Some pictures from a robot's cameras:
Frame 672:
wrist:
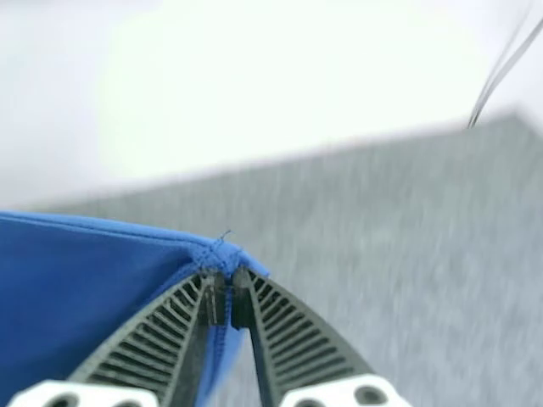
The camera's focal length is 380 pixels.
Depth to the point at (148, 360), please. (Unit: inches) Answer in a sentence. From the viewpoint of this photo, the point at (148, 360) is 3.4 in away.
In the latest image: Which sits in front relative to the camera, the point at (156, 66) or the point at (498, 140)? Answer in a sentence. Looking at the point at (156, 66) and the point at (498, 140), what sits nearer the lens is the point at (156, 66).
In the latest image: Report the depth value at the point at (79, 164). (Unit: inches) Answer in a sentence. The point at (79, 164) has a depth from the camera of 17.2 in.
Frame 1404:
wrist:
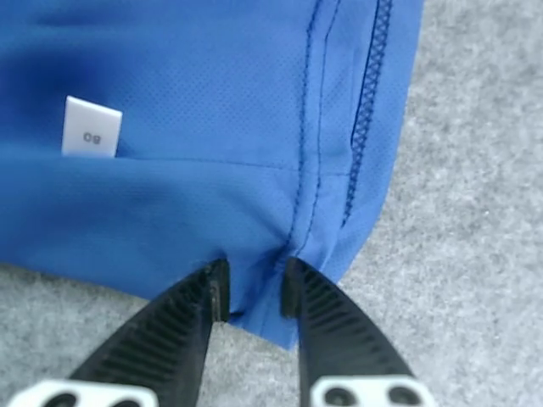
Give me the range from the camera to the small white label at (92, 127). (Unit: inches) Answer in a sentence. The scene depth at the small white label at (92, 127) is 4.5 in.
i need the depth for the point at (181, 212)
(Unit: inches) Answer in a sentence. The point at (181, 212) appears at a camera distance of 4.6 in.
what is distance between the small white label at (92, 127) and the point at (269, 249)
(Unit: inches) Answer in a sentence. The distance from the small white label at (92, 127) to the point at (269, 249) is 2.5 in.
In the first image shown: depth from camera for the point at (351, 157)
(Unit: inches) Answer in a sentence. Relative to the camera, the point at (351, 157) sits at a depth of 18.3 in.
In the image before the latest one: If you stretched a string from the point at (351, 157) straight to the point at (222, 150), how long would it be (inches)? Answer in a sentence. A straight line from the point at (351, 157) to the point at (222, 150) would be 6.1 in long.
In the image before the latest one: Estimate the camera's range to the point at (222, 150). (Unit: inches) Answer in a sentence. The z-distance from the camera to the point at (222, 150) is 18.3 in.
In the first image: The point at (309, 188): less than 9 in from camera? no
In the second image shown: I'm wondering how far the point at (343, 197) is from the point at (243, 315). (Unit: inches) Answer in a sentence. The straight-line distance between the point at (243, 315) and the point at (343, 197) is 1.9 in.
